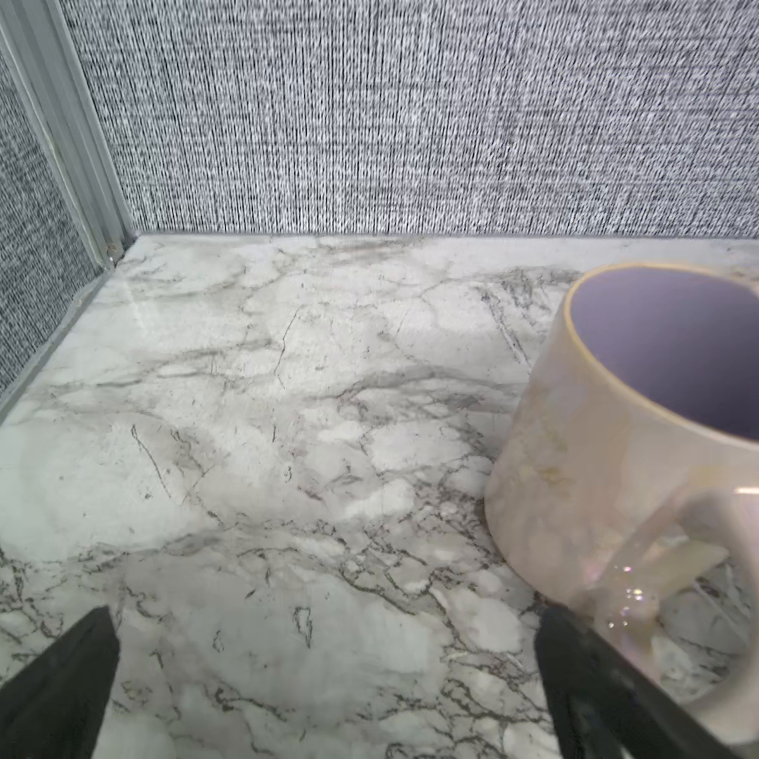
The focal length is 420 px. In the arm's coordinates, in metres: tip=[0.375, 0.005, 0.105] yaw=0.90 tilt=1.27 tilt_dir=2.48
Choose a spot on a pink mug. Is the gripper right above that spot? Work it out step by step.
Pink mug: pixel (703, 404)
Going straight down, the gripper lands at: (326, 732)
Gap right in the picture ~ 0.154 m
Gap up in the picture ~ 0.085 m
Picture right, in the arm's axes = (cos(yaw), sin(yaw)) = (cos(0.90), sin(0.90)) = (0.622, 0.783)
Picture up, in the arm's axes = (-sin(yaw), cos(yaw)) = (-0.783, 0.622)
Move = gap right * picture right + gap up * picture up = 0.154 * (0.622, 0.783) + 0.085 * (-0.783, 0.622) = (0.029, 0.173) m
Goal = tip + move = (0.375, 0.005) + (0.029, 0.173) = (0.404, 0.178) m
Distance to move = sqrt(0.029**2 + 0.173**2) = 0.175 m
Lined up (within 0.02 m)? 0.175 >= 0.02, so no
